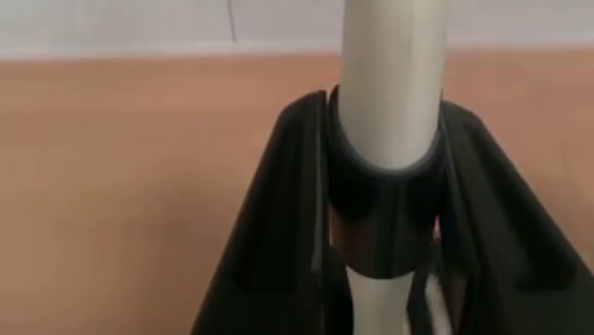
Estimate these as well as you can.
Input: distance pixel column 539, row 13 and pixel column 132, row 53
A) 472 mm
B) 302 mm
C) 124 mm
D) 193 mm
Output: A
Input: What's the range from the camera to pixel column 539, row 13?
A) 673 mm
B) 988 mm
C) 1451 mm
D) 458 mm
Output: A
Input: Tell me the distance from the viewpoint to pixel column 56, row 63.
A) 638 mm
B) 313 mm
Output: A
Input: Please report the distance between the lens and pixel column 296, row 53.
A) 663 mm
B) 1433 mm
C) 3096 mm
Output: A
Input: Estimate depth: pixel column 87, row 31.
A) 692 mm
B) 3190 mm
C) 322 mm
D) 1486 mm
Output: A
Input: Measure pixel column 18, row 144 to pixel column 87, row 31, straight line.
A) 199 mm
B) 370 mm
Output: A
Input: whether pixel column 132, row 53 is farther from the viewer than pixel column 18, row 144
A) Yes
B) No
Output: A
